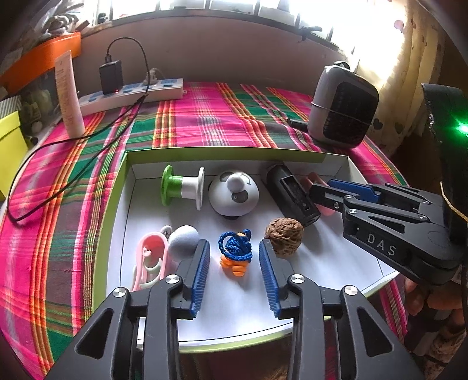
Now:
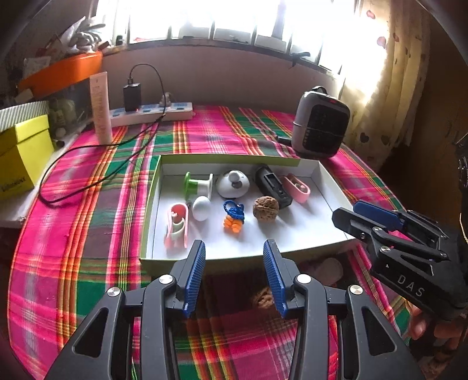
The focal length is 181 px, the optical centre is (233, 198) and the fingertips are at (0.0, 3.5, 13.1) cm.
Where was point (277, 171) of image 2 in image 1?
[295, 169]
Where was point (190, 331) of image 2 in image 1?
out of view
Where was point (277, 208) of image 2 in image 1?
[301, 237]
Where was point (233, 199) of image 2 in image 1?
[235, 221]
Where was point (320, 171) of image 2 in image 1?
[349, 170]
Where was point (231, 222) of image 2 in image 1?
[232, 263]
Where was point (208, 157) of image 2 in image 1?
[197, 151]
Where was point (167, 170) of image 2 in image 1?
[139, 172]
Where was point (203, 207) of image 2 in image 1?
[187, 243]
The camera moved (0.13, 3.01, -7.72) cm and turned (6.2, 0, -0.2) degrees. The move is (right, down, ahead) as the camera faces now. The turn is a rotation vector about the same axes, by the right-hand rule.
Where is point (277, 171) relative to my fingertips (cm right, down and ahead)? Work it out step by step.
Match in image 1: (295, 169)
Lens distortion: too large to triangulate
Depth ≈ 26.7 cm
Right of the camera ≈ 6.6 cm
Down from the camera ≈ -4.2 cm
Offset = (right, down, depth) − fingertips = (6.6, -4.2, 26.7) − (0.0, 3.5, 13.1) = (6.6, -7.7, 13.6) cm
Is that point where the fingertips would close? no
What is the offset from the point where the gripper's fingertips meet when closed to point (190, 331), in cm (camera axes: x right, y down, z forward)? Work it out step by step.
Match in image 1: out of view, so can't triangulate
Depth ≈ 11.5 cm
Right of the camera ≈ -3.5 cm
Down from the camera ≈ 10.8 cm
Offset = (right, down, depth) − fingertips = (-3.5, 10.8, 11.5) − (0.0, 3.5, 13.1) = (-3.5, 7.3, -1.6) cm
Is that point where the fingertips would close? no
